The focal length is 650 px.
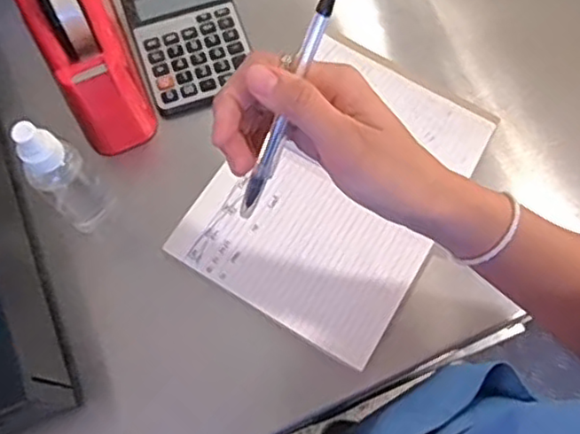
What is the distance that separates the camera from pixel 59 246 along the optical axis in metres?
0.645

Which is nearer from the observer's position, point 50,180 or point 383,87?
point 50,180

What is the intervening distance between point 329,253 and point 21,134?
26.3cm

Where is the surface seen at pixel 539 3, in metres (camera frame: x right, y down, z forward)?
(0.283, -0.243, 0.705)

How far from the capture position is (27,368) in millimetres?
468

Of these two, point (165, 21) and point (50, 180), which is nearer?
point (50, 180)

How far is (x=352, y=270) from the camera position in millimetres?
565

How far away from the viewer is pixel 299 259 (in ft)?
1.869

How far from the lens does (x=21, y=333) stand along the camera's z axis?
482 millimetres

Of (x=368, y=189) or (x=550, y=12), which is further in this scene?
(x=550, y=12)

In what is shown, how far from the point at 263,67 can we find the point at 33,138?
20.6cm

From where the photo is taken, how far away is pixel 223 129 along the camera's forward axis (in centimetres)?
32.6

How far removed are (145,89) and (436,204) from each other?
0.368 meters

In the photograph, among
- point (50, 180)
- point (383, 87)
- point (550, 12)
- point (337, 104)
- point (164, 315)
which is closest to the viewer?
point (337, 104)

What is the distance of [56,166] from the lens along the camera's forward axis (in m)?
0.484

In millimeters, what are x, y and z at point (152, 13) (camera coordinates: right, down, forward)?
(-132, -198, 629)

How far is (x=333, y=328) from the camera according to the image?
0.548m

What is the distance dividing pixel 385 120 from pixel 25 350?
31.0 centimetres

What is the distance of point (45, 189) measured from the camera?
0.495 meters

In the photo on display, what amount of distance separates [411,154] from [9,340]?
1.012 feet

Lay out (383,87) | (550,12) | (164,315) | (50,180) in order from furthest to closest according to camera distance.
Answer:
1. (164,315)
2. (550,12)
3. (383,87)
4. (50,180)

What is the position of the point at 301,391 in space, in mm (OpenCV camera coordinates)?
(18, 233, 896)

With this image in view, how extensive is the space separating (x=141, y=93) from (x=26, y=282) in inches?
7.58
